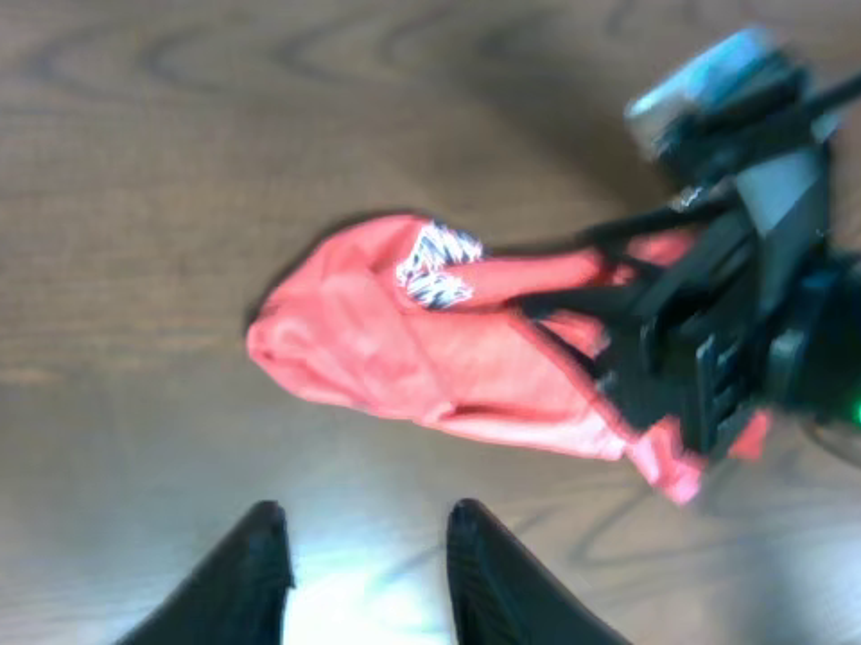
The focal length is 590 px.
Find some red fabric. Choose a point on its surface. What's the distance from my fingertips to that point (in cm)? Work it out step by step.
Where the fingertips would meet: at (362, 529), depth ~ 9.5 cm
Red fabric: at (454, 368), depth ~ 48.9 cm
Ahead = object depth - fingertip depth = 48.9 - 9.5 = 39.4 cm
Right of the fingertips ~ 7.3 cm
Down from the fingertips ~ 0.4 cm
Distance = sqrt(ahead**2 + right**2 + down**2) = sqrt(39.4**2 + 7.3**2 + 0.4**2) = 40.1 cm
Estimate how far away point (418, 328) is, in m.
0.483
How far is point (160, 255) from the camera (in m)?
0.464
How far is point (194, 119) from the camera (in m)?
0.483
